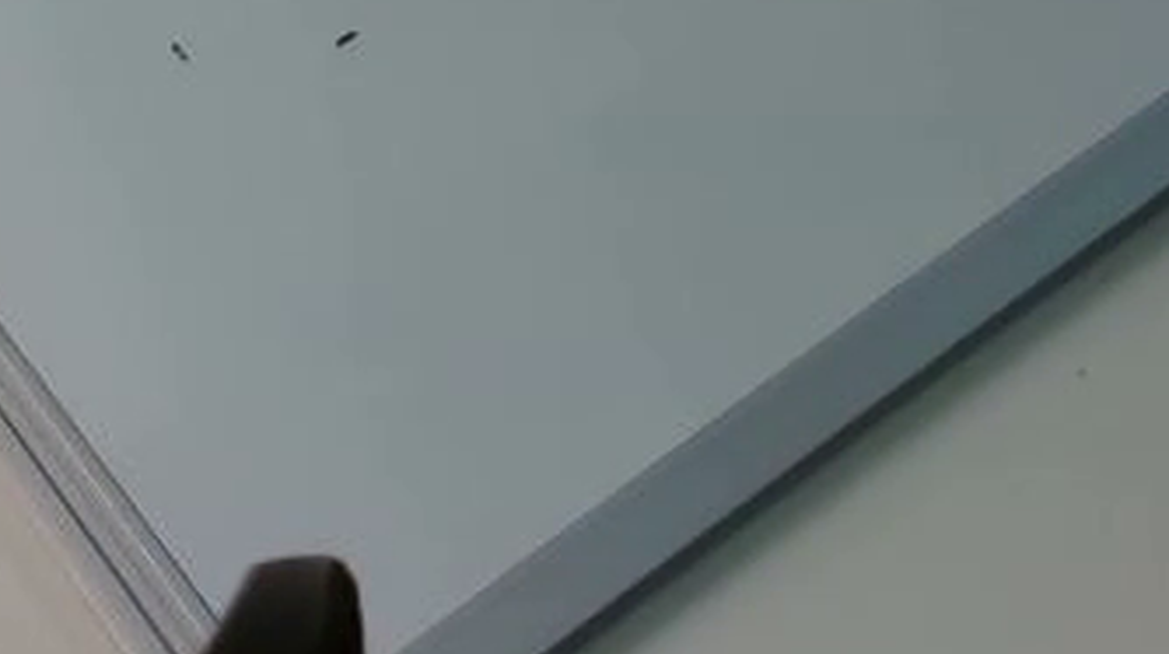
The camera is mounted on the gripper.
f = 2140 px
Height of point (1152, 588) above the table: 0.0 centimeters
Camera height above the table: 37.9 centimeters
